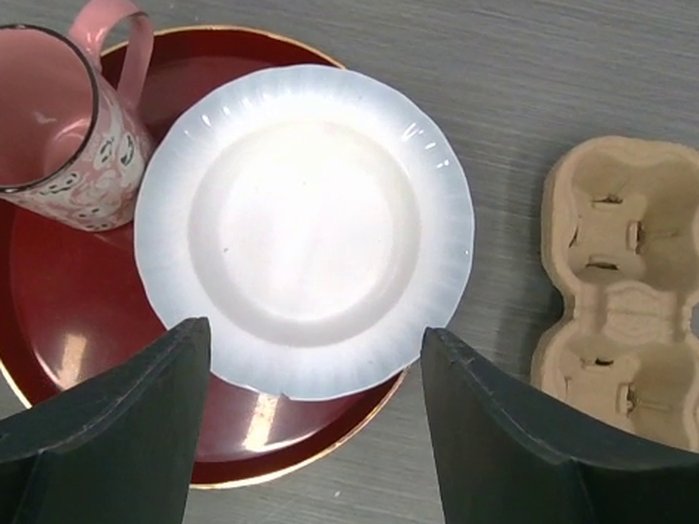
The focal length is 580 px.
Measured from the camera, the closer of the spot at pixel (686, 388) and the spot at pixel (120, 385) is the spot at pixel (120, 385).
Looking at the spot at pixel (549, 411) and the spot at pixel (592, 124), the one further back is the spot at pixel (592, 124).
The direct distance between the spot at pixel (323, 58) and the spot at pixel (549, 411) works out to 34 cm.
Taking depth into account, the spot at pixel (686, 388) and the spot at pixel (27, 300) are 42 cm apart.
